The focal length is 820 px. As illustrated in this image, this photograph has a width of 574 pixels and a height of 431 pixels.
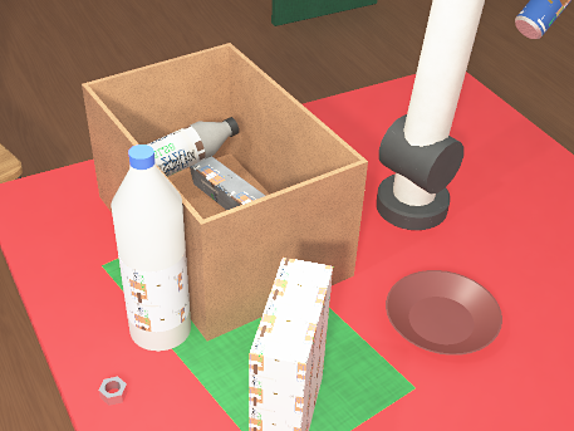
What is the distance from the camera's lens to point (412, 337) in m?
1.16

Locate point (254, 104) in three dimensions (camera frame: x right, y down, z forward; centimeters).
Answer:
(-5.4, -18.1, 135.3)

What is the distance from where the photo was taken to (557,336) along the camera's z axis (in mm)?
1189

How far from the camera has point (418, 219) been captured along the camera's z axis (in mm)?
1338

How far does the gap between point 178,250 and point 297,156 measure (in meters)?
0.31

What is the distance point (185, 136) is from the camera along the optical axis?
1.30 metres

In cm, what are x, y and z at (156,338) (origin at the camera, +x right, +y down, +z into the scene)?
(-18.1, 17.0, 112.6)

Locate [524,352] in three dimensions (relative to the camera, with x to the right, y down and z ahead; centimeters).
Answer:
(34.0, 19.6, 116.3)

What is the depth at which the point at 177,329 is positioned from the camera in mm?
1131

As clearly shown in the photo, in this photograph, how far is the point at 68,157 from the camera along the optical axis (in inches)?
113.65

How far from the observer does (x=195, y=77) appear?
136.0 centimetres

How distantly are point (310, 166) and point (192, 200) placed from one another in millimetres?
245

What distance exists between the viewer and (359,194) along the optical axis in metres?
1.16

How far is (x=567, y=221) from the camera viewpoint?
1.39 m
